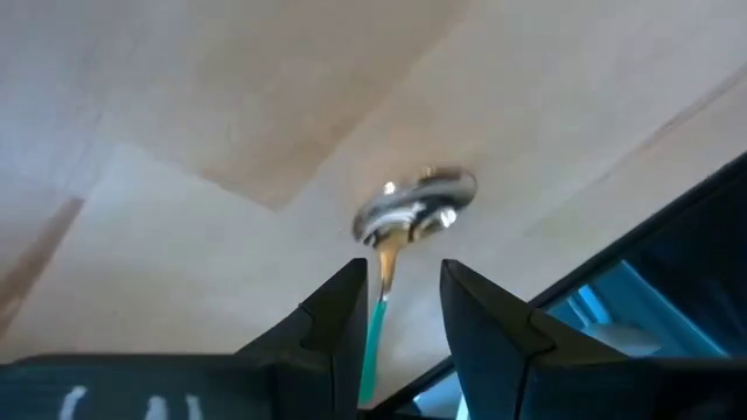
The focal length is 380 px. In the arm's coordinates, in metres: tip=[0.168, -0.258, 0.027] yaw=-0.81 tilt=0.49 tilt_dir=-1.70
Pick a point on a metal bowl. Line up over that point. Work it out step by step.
Metal bowl: pixel (417, 209)
Where the gripper would land: (365, 188)
Gap right in the picture ≈ 0.022 m
Gap up in the picture ≈ -0.015 m
Picture right, in the arm's axes = (cos(yaw), sin(yaw)) = (cos(-0.81), sin(-0.81)) = (0.689, -0.724)
Picture up, in the arm's axes = (-sin(yaw), cos(yaw)) = (0.724, 0.689)
Move = gap right · picture right + gap up · picture up = 0.022 · (0.689, -0.724) + (-0.015) · (0.724, 0.689) = (0.004, -0.026) m
New position = tip + move = (0.168, -0.258) + (0.004, -0.026) = (0.172, -0.284) m
Length of the move = √(0.004² + (-0.026)²) = 0.026 m
Lined up to begin with (within 0.02 m)? 0.026 ≥ 0.02, so no
